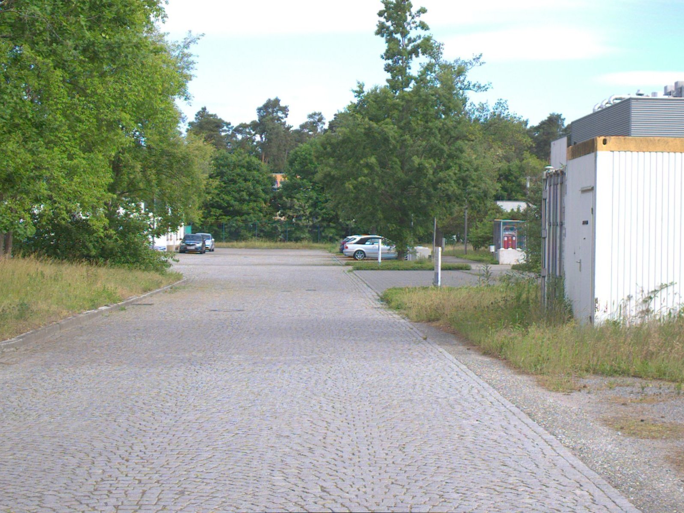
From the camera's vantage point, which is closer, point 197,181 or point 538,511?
point 538,511

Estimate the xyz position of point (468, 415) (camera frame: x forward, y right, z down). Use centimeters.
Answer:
(1247, 108, 134)

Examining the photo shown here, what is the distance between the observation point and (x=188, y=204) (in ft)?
156

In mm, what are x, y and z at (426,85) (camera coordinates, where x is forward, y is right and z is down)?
(77441, 4464, -8983)

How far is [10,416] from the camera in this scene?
12.4m

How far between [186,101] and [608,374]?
2552 centimetres

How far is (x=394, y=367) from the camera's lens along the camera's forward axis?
17.1 m

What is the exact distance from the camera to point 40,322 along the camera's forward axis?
2273 centimetres

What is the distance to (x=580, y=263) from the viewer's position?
21.6 m

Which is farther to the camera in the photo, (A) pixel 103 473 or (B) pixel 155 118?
(B) pixel 155 118

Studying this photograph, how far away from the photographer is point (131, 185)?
44.5m

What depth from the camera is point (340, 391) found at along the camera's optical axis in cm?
1441

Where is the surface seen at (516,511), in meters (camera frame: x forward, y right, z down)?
(8.13, 0.97, 1.40)

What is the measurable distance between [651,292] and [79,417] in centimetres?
942

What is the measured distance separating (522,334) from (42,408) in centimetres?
745

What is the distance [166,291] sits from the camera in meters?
38.6

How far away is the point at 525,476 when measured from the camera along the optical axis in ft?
30.8

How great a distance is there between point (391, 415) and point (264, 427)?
4.25 ft

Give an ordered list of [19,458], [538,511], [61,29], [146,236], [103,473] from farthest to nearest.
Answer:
[146,236]
[61,29]
[19,458]
[103,473]
[538,511]

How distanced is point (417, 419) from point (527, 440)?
55.8 inches

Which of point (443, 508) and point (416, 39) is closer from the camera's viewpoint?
point (443, 508)

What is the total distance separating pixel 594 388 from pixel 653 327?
14.6ft

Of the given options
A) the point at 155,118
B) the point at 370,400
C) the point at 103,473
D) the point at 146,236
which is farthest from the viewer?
the point at 146,236
